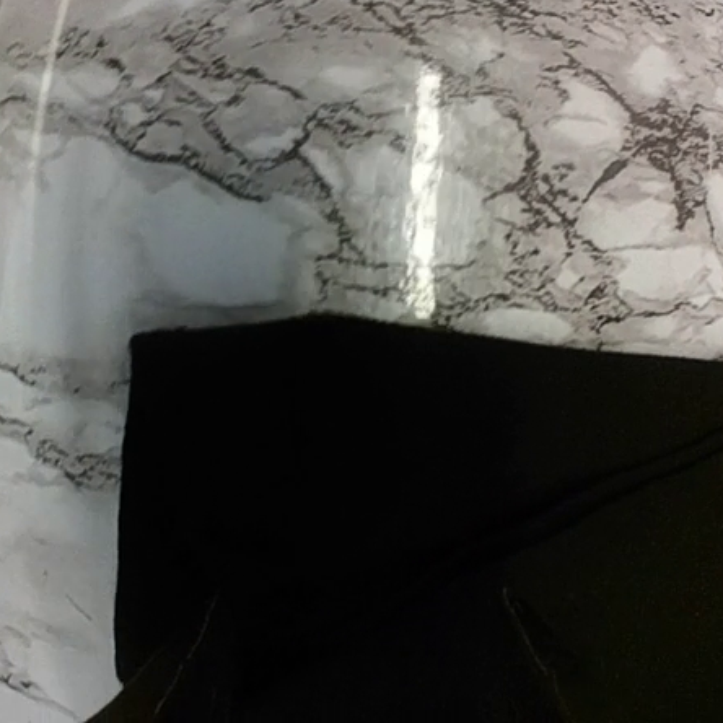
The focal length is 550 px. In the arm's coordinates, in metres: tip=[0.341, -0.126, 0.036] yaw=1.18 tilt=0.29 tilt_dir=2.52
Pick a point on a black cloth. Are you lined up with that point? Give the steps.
Black cloth: pixel (388, 523)
Going straight down, the gripper lands at: (355, 567)
Gap right in the image ≈ 0.008 m
Gap up in the image ≈ 0.011 m
Image right, in the arm's axes = (cos(yaw), sin(yaw)) = (cos(1.18), sin(1.18)) = (0.381, 0.925)
Image up, in the arm's axes = (-sin(yaw), cos(yaw)) = (-0.925, 0.381)
Move = gap right × image right + gap up × image up = 0.008 × (0.381, 0.925) + 0.011 × (-0.925, 0.381) = (-0.007, 0.012) m
Target = tip + move = (0.341, -0.126) + (-0.007, 0.012) = (0.334, -0.114) m
Distance to move = √((-0.007)² + 0.012²) = 0.014 m
Lined up (within 0.02 m)? 0.014 < 0.02, so yes
